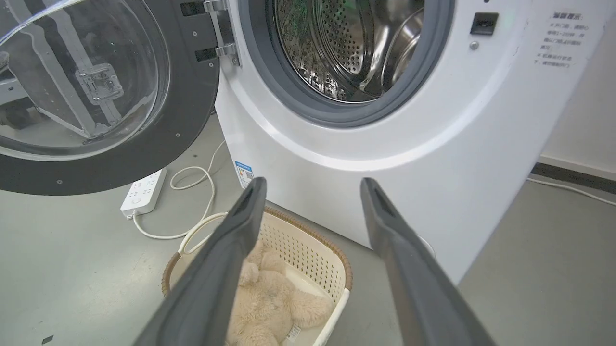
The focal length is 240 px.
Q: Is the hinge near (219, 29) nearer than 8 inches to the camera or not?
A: no
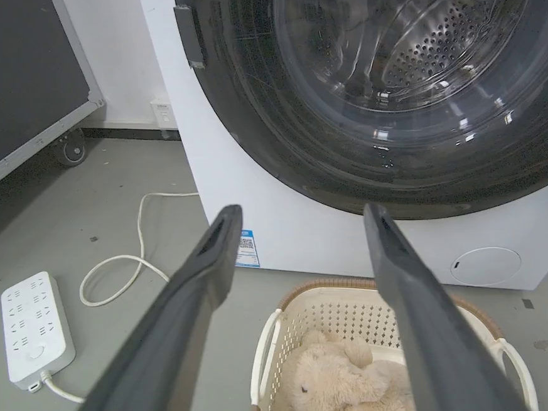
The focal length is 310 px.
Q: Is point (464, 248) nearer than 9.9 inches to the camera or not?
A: no
